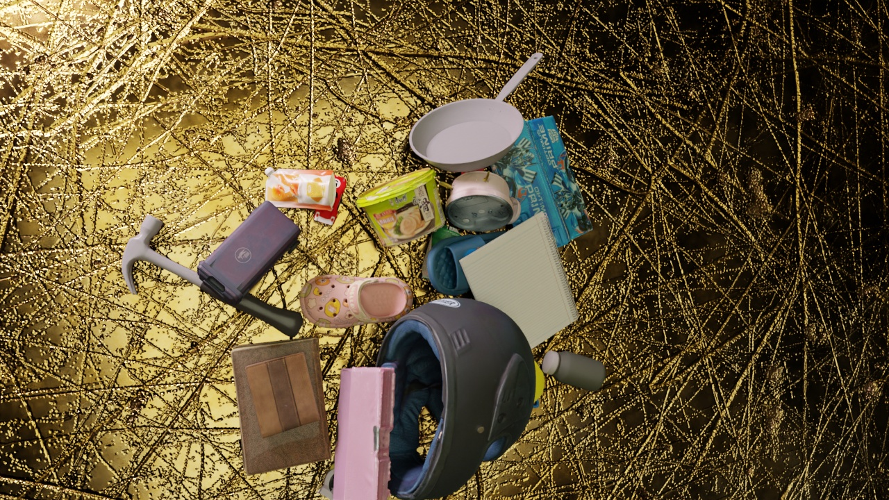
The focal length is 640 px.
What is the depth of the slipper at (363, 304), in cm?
109.3
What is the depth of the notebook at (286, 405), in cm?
108.1
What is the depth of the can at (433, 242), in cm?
114.4
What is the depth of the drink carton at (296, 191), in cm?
109.4
